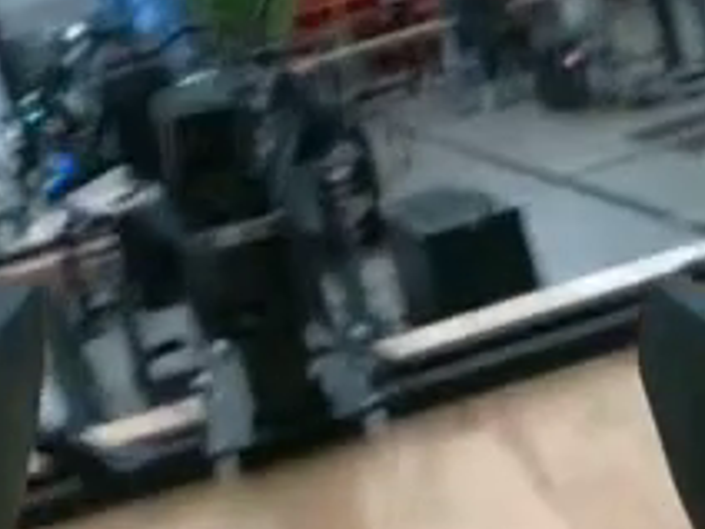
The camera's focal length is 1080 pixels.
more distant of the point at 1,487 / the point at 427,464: the point at 427,464
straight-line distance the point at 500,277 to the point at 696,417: 251.3 cm
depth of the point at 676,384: 10.4 cm
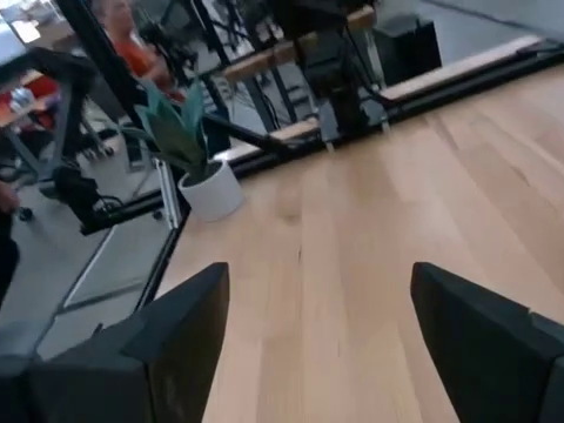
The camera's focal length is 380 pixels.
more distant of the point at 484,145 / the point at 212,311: the point at 484,145
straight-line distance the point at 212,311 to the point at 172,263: 56.3 cm
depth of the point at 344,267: 45.1 cm
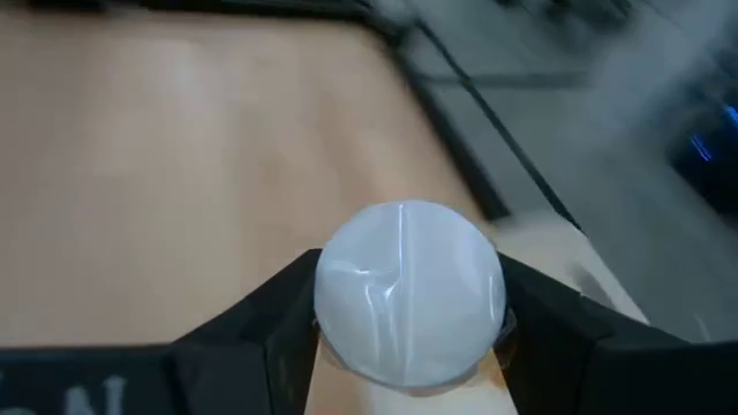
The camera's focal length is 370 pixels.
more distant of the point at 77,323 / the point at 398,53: the point at 398,53
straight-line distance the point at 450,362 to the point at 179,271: 24.8 cm
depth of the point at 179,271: 27.3 cm
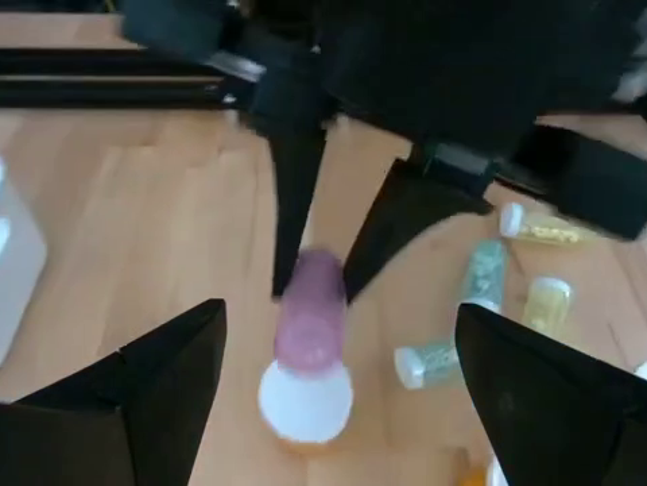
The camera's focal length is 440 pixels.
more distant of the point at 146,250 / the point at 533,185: the point at 146,250
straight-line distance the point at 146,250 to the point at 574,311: 32.0 cm
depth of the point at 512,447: 8.4 cm
